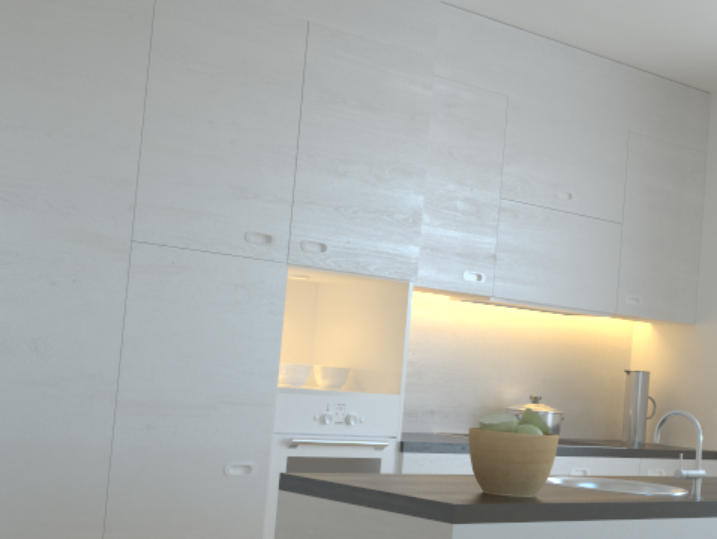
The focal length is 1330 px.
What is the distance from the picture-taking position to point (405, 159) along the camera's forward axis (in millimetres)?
4960

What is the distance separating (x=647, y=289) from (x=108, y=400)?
9.58 ft

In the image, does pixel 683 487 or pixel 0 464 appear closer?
pixel 683 487

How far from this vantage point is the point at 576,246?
585cm

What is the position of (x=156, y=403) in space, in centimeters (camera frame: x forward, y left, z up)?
(430, 64, -43)

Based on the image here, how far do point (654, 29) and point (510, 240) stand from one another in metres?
1.06

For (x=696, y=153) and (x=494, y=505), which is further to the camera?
(x=696, y=153)

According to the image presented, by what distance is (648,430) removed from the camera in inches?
258

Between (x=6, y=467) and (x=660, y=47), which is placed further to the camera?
(x=660, y=47)

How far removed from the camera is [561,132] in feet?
19.0

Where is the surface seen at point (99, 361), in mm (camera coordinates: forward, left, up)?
(4174, 794, -283)

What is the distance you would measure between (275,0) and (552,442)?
2.22 metres

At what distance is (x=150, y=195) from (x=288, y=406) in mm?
896

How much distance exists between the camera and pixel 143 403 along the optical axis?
4.27 metres

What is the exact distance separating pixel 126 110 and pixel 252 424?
3.68 ft

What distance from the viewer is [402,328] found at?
5.00 metres

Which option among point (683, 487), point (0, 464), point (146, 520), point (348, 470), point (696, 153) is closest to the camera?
point (683, 487)

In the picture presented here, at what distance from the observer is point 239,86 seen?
4.50m

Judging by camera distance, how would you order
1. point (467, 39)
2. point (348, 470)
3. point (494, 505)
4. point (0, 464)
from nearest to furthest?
1. point (494, 505)
2. point (0, 464)
3. point (348, 470)
4. point (467, 39)

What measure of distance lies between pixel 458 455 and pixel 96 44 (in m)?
2.08

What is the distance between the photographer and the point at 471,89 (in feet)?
17.9

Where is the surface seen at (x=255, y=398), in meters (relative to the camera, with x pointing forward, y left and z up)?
(4.54, 0.35, -0.44)

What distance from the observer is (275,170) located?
4.59 metres
